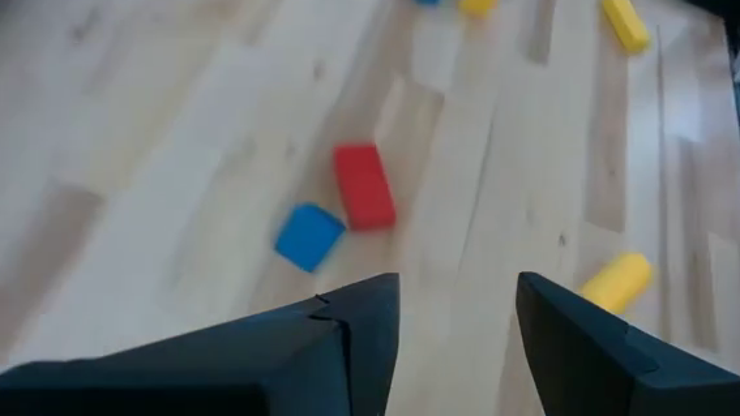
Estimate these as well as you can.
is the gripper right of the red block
Yes
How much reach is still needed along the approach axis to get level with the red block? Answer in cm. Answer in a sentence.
The approach depth from the fingertips to the red block is about 19.1 centimetres.
